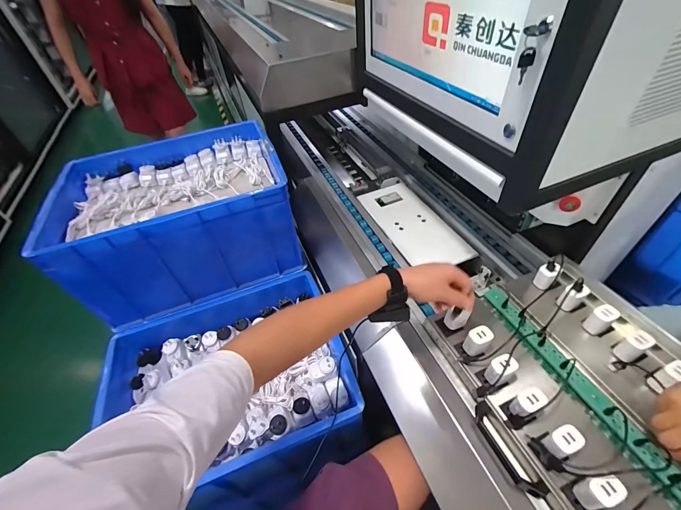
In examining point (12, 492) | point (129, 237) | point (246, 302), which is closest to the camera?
point (12, 492)

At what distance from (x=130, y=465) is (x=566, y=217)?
0.898 meters

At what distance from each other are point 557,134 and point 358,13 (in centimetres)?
61.5

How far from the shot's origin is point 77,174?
2.663 ft

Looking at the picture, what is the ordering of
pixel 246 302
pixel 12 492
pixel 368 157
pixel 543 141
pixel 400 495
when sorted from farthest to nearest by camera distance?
pixel 368 157 > pixel 246 302 > pixel 400 495 > pixel 543 141 > pixel 12 492

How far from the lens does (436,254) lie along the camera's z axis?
0.859 m

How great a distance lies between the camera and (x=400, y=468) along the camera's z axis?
1.815 feet

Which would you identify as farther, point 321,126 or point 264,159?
point 321,126

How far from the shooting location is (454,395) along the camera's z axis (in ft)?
1.846

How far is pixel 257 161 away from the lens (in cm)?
86.9

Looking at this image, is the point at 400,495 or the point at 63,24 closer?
the point at 400,495

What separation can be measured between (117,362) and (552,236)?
3.848ft

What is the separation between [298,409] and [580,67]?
30.04 inches

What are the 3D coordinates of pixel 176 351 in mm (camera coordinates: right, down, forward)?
(-433, 254, 816)

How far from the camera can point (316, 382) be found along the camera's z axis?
73.1 cm

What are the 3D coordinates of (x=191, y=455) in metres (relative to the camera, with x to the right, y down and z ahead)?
(-0.131, 0.176, 0.272)

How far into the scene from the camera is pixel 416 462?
55.4 cm

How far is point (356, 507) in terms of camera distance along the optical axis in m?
0.499

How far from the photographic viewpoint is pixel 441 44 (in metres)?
0.587

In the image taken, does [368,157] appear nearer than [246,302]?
No

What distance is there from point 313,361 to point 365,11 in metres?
0.883

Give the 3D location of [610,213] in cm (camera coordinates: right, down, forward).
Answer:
(62.3, -9.6, 71.4)

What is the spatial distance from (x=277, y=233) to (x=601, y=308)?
27.93 inches
